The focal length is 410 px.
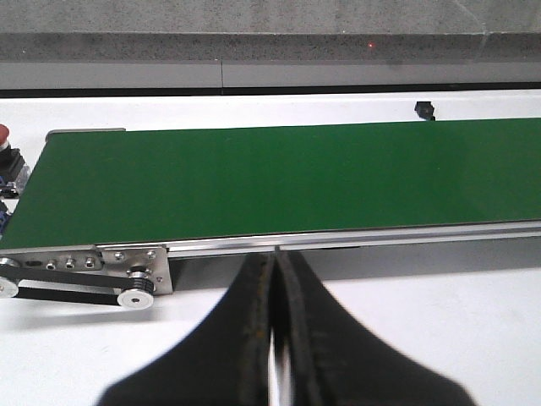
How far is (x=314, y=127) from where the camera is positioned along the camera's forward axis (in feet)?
1.478

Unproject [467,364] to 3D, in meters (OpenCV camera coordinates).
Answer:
(0.158, 0.145, 0.336)

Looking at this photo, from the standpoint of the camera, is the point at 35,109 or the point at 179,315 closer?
the point at 179,315

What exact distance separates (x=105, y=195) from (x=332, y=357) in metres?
0.338

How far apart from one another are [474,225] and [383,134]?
135 mm

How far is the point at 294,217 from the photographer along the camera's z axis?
355mm

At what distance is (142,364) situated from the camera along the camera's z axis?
33.0cm

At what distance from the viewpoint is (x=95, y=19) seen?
1.848 feet

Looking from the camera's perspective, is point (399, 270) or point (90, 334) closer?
point (90, 334)

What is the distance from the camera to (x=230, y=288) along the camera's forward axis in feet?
0.310

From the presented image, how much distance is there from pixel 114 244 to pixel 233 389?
11.70 inches

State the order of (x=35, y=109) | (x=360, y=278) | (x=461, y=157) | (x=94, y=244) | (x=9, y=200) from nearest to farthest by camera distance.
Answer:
(x=94, y=244), (x=360, y=278), (x=461, y=157), (x=9, y=200), (x=35, y=109)

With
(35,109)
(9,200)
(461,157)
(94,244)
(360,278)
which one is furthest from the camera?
(35,109)

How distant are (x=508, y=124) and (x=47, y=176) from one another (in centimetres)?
48.0

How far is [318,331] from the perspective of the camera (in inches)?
2.96

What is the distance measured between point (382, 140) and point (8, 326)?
0.385 meters

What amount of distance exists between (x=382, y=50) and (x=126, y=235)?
0.436 m

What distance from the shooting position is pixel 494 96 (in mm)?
645

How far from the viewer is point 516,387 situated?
324 mm

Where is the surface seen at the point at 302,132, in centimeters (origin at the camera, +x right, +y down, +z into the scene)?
(3.3, -5.6, 44.4)

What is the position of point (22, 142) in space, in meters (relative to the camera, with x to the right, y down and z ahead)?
(-0.311, -0.052, 0.523)

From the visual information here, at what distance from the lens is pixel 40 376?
31.9 centimetres
